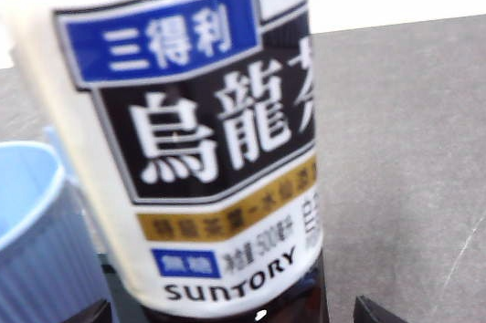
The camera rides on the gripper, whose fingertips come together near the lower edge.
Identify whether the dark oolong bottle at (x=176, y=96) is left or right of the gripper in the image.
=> Left.
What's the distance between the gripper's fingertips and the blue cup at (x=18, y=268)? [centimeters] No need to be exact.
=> About 6 centimeters.
